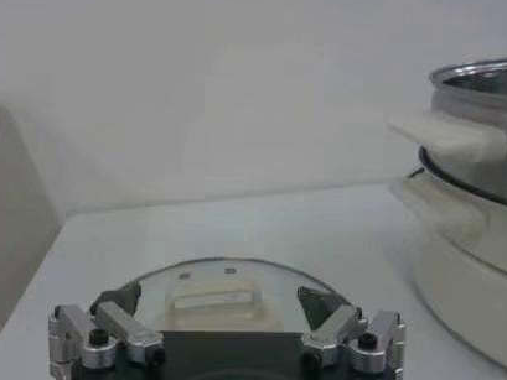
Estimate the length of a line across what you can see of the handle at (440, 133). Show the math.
Actual size ≈ 8.8 cm
Edges: (391, 120), (506, 152)
Apparent size = √((506 − 391)² + (152 − 120)²) = 119 px
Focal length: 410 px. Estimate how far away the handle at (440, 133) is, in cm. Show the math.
Depth = focal length × actual size ÷ apparent size = 410 × 8.8 ÷ 119 = 30.3 cm
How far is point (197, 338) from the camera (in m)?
0.17
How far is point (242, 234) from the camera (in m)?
0.57
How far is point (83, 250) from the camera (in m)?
0.57
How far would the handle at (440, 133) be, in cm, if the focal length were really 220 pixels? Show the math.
Depth = focal length × actual size ÷ apparent size = 220 × 8.8 ÷ 119 = 16.3 cm
